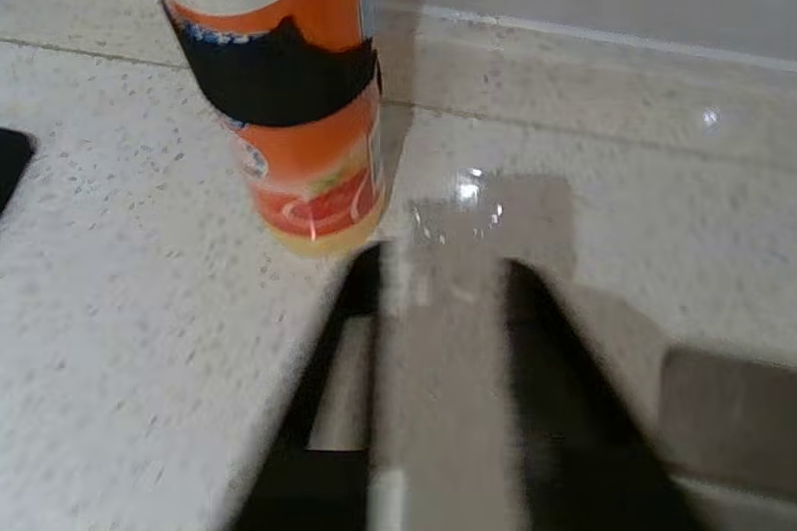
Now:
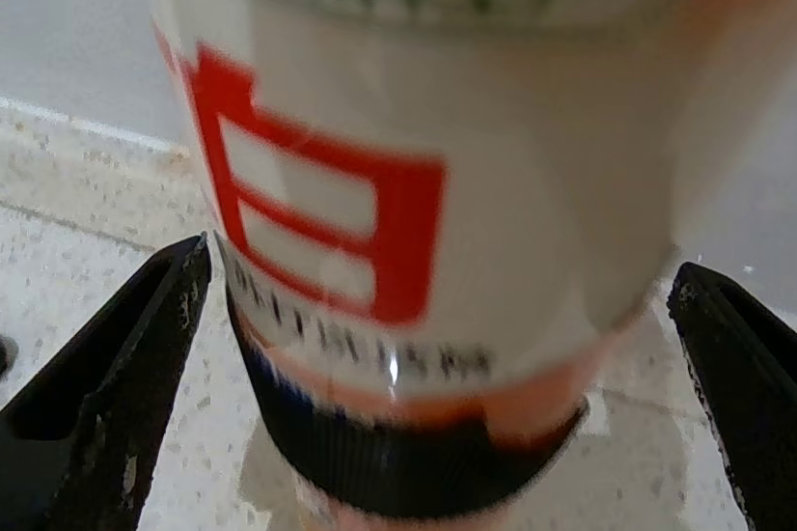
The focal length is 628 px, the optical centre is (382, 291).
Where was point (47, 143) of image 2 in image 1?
out of view
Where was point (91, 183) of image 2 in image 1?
[63, 6]
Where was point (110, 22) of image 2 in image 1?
out of view
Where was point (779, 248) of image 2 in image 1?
out of view
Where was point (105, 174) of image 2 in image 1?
out of view
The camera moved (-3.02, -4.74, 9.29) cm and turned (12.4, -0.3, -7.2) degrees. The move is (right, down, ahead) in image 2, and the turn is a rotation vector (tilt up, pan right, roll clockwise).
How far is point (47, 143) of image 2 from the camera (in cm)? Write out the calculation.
Match in image 1: out of view, so can't triangulate
Depth ~ 21.6 cm
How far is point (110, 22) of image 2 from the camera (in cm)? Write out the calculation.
Match in image 1: out of view, so can't triangulate
Depth ~ 19.2 cm
